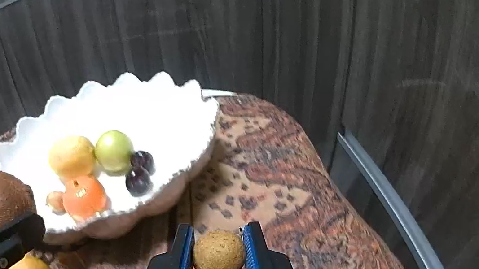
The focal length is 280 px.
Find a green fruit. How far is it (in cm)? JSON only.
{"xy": [114, 151], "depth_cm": 28.9}
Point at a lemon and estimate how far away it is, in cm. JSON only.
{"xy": [72, 157], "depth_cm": 27.6}
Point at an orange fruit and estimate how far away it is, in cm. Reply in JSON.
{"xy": [85, 196], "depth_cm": 24.0}
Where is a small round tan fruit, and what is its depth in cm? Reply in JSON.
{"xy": [218, 254], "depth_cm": 10.0}
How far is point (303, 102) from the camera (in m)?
0.614
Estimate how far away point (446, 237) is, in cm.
21.8
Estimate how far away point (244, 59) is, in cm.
76.0
